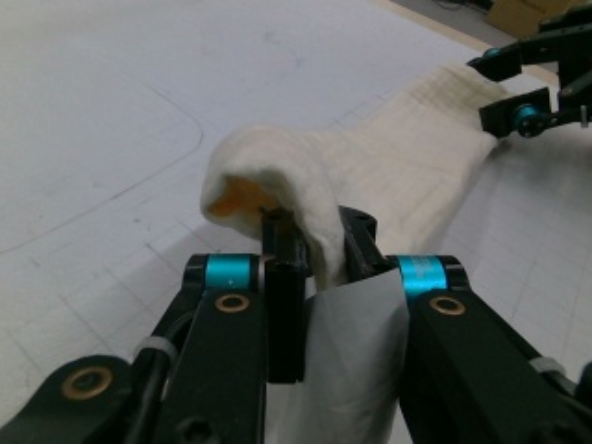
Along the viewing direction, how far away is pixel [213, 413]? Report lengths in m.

Around 0.048 m

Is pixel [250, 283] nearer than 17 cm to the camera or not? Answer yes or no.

Yes

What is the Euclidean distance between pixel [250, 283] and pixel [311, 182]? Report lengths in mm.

Around 31 mm

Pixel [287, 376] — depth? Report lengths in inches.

Around 3.3 in

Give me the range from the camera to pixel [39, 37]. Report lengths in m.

Around 0.268 m

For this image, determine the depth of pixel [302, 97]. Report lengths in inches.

Around 11.3 in

